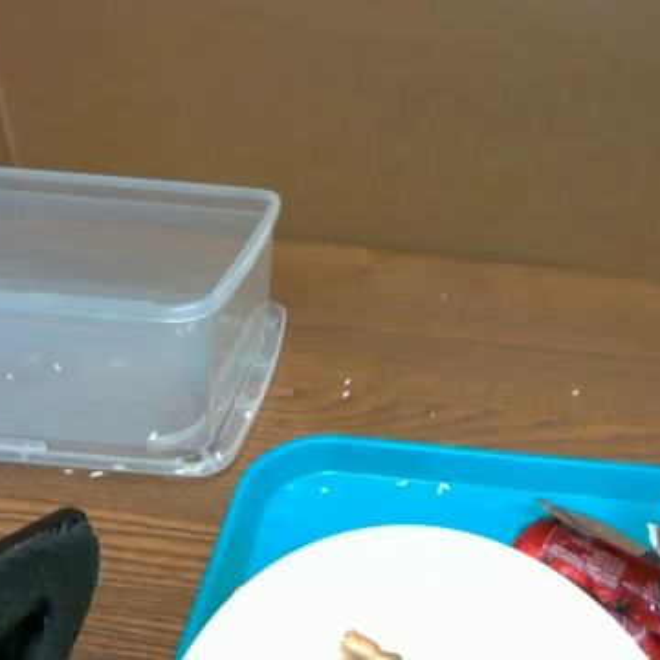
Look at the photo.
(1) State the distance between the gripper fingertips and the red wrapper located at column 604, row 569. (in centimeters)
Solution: Approximately 22.2 centimeters.
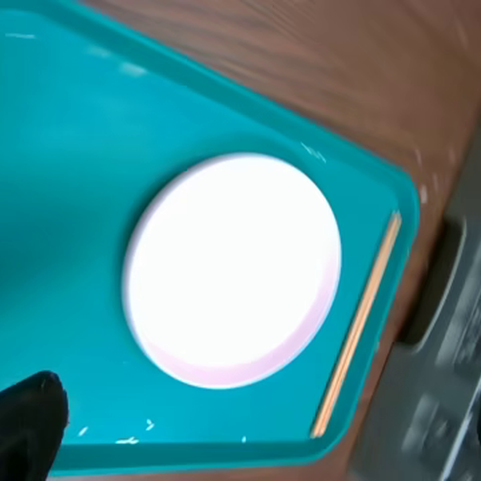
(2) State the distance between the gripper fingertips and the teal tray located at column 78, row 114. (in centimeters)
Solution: Approximately 24.6 centimeters.
